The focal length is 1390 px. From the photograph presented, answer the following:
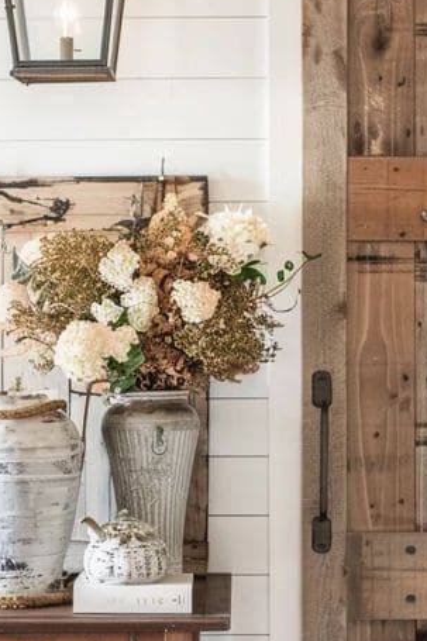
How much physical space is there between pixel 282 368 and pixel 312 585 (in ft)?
1.56

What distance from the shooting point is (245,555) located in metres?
3.02

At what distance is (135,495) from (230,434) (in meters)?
0.33

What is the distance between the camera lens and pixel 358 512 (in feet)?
9.93

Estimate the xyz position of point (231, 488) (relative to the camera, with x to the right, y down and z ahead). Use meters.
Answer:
(0.04, 0.37, 3.03)

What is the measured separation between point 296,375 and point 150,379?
386mm

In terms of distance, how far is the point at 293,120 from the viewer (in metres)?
3.02

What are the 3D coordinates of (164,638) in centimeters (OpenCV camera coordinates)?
(-9, 60, 258)

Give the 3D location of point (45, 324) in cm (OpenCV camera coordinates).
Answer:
(-33, 1, 274)

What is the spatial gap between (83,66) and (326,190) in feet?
1.91

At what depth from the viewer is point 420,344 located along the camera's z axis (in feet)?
9.93

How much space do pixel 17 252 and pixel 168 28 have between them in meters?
0.59

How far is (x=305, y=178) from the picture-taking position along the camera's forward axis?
3017mm

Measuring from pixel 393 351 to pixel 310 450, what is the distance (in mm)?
282

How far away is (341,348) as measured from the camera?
3.00 metres

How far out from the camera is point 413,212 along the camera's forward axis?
3.02 metres

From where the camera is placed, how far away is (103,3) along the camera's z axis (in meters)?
2.91

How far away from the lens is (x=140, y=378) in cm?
278
